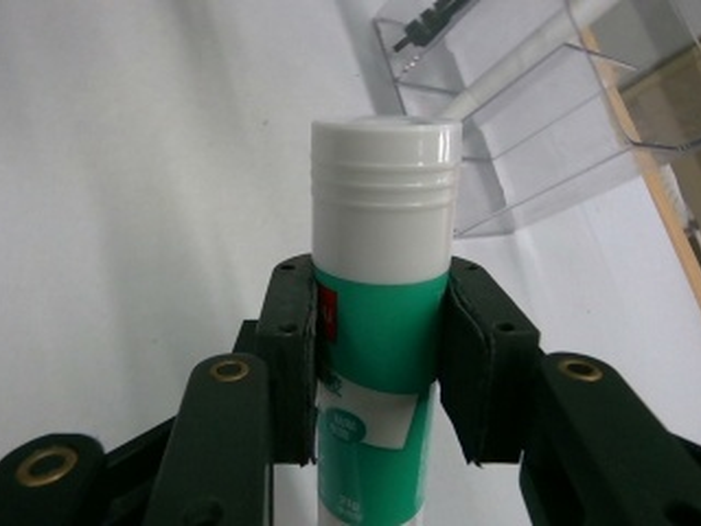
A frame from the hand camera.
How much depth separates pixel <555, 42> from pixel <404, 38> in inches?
2.5
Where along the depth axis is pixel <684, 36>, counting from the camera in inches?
7.5
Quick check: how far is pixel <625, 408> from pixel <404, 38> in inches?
8.5
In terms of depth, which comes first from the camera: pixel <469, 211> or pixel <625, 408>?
pixel <625, 408>
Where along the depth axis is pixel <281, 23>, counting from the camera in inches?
8.4
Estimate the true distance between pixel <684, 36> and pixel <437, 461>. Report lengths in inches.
7.5
